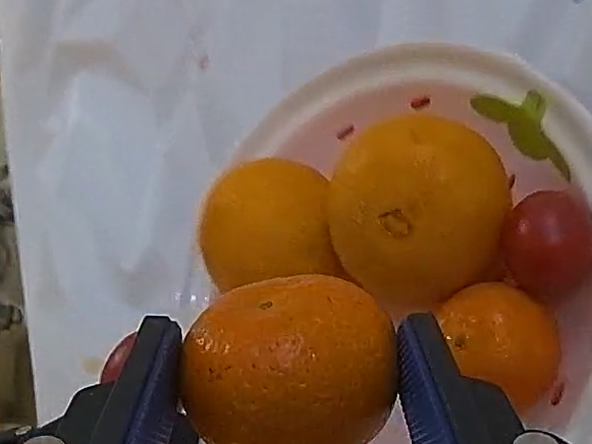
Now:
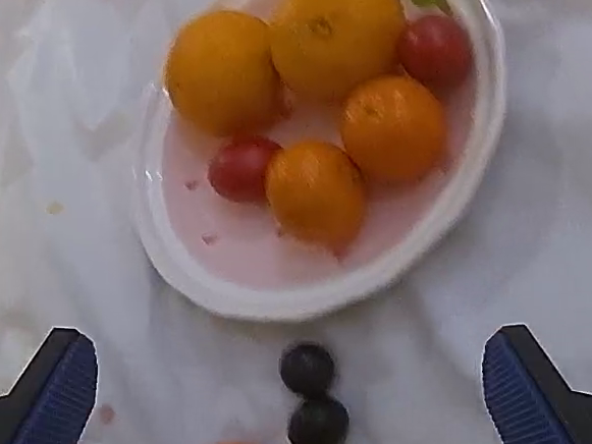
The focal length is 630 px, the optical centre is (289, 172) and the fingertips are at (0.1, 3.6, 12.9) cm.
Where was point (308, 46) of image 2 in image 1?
[379, 242]
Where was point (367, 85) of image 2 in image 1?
[459, 297]
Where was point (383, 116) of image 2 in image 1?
[478, 350]
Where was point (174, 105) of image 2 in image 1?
[212, 278]
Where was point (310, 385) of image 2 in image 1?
out of view
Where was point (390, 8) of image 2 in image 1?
[489, 183]
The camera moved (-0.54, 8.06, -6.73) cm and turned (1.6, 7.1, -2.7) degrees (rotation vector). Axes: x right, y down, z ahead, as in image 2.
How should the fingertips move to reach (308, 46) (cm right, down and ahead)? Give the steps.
Match in image 1: (379, 242)
Lens distortion: small
Without the rotation = (379, 242) rotated by (-1.6, -7.1, 2.7) degrees = (297, 261)
Parallax in y = 261 − 46 = 215 px
Pixels from centre = 261 − 172 = 89 px
Depth = (focal length × move down − pixels from centre × move ahead) / parallax = (630 × 8.06 − 89 × (-6.73)) / 215 = (5077.8 − (-598.97)) / 215 = 5676.77 / 215 = 26.4 cm
Right of the camera = (x − centre x) × depth / focal length = (308 − 289) × 26.4 / 630 = 0.8 cm
Down from the camera = (y − centre y) × depth / focal length = (46 − 172) × 26.4 / 630 = -5.3 cm
From the fingertips = (right, down, depth) − fingertips = (0.8, -5.3, 26.4) − (0.1, 3.6, 12.9) = (0.7, -8.9, 13.5) cm
Would closing now pinch that exact spot? no
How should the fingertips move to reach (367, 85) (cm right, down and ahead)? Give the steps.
Match in image 1: (459, 297)
Lens distortion: small
Without the rotation = (459, 297) rotated by (-1.6, -7.1, 2.7) degrees = (372, 318)
Parallax in y = 318 − 85 = 233 px
Pixels from centre = 318 − 172 = 146 px
Depth = (focal length × move down − pixels from centre × move ahead) / parallax = (630 × 8.06 − 146 × (-6.73)) / 233 = (5077.8 − (-982.58)) / 233 = 6060.38 / 233 = 26.0 cm
Right of the camera = (x − centre x) × depth / focal length = (367 − 289) × 26.0 / 630 = 3.2 cm
Down from the camera = (y − centre y) × depth / focal length = (85 − 172) × 26.0 / 630 = -3.6 cm
From the fingertips = (right, down, depth) − fingertips = (3.2, -3.6, 26.0) − (0.1, 3.6, 12.9) = (3.1, -7.2, 13.1) cm
Would closing now pinch that exact spot? no
